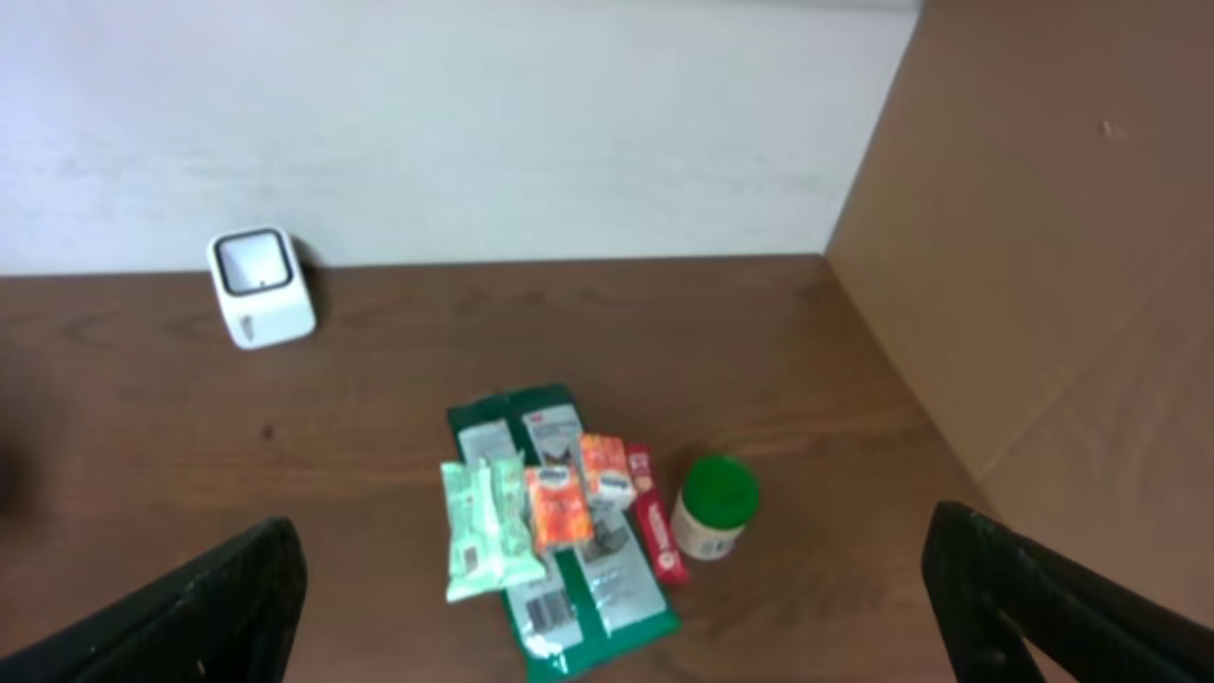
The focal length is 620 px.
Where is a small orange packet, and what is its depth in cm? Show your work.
Position in the image: (562, 528)
Opposite edges: (554, 467), (565, 544)
Span in pixels = sqrt((565 - 554)^2 + (544 - 467)^2) = 78 px
Real span: about 7.2 cm
Distance from the camera = focal length * real span / span in pixels = 620 * 7.2 / 78 = 57.2 cm
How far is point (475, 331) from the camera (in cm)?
76.9
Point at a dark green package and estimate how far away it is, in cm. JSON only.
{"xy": [588, 613], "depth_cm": 52.7}
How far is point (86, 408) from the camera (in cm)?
63.1
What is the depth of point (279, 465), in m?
0.612
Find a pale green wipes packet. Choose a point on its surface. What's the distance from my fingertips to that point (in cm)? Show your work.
Where the fingertips would meet: pixel (600, 565), depth: about 9.5 cm
Pale green wipes packet: pixel (478, 562), depth: about 53.9 cm
Ahead = object depth - fingertip depth = 53.9 - 9.5 = 44.4 cm
Right of the fingertips: about -10.7 cm
Down from the fingertips: about 16.1 cm
Total distance = sqrt(ahead^2 + right^2 + down^2) = sqrt(44.4^2 + (-10.7)^2 + 16.1^2) = 48.4 cm
